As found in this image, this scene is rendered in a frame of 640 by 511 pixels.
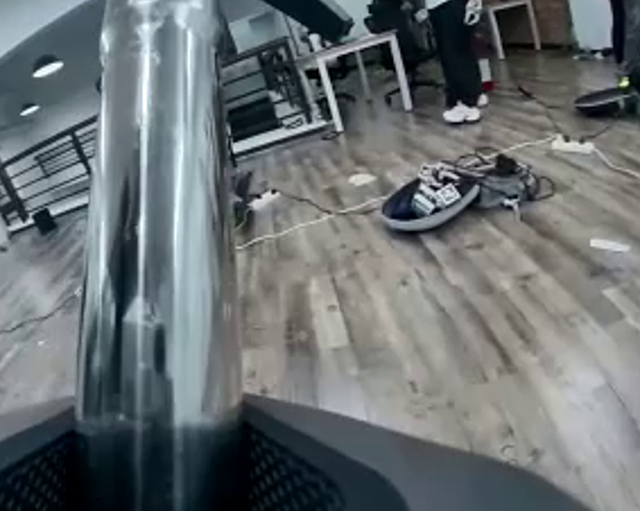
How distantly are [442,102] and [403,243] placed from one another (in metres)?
2.54

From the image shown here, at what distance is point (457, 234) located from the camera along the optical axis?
149.8 cm

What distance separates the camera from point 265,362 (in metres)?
1.08

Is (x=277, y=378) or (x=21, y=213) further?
(x=21, y=213)

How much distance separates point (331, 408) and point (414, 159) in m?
1.82

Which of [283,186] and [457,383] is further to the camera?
[283,186]

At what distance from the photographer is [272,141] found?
3616mm

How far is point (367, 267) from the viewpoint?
1424 mm

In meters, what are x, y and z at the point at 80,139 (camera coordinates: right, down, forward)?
(-2.799, -1.444, 3.286)

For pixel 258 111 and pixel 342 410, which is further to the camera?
pixel 258 111

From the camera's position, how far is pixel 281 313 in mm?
1276

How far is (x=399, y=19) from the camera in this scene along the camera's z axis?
142.60 inches

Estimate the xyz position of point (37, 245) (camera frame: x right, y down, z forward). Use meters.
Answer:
(-2.796, -0.055, 2.655)

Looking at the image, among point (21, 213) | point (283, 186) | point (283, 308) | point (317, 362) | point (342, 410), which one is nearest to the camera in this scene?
point (342, 410)

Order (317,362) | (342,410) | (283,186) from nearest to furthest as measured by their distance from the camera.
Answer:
(342,410) < (317,362) < (283,186)

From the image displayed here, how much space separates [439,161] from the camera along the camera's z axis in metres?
2.19

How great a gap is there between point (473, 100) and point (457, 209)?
1.81 meters

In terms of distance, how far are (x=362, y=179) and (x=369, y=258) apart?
2.920ft

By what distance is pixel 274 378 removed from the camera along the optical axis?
3.365ft

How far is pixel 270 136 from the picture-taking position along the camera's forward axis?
3752 millimetres

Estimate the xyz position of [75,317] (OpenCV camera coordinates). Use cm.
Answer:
(-120.9, 35.8, 144.1)

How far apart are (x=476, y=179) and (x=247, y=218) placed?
1237mm

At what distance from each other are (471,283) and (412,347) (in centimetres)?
34.2
